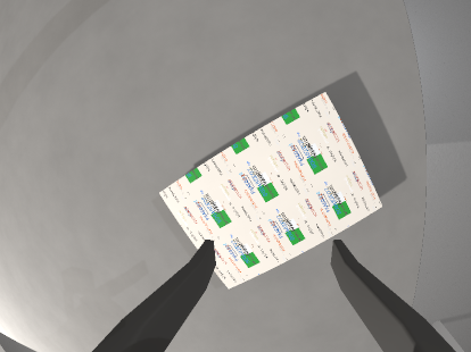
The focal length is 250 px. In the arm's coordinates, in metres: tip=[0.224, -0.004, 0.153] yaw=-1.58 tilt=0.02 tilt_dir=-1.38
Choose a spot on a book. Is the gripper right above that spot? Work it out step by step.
Book: pixel (275, 192)
Going straight down, the gripper lands at: (271, 203)
Error right in the image: about 0.004 m
Error up in the image: about 0.011 m
Image right, in the arm's axes = (cos(yaw), sin(yaw)) = (cos(-1.58), sin(-1.58)) = (-0.009, -1.000)
Image up, in the arm's axes = (-sin(yaw), cos(yaw)) = (1.000, -0.009)
Move = error right * image right + error up * image up = 0.004 * (-0.009, -1.000) + 0.011 * (1.000, -0.009) = (0.011, -0.004) m
Target = tip + move = (0.224, -0.004) + (0.011, -0.004) = (0.235, -0.008) m
Distance to move = sqrt(0.011^2 + (-0.004)^2) = 0.012 m
Lined up (within 0.02 m)? 0.012 < 0.02, so yes
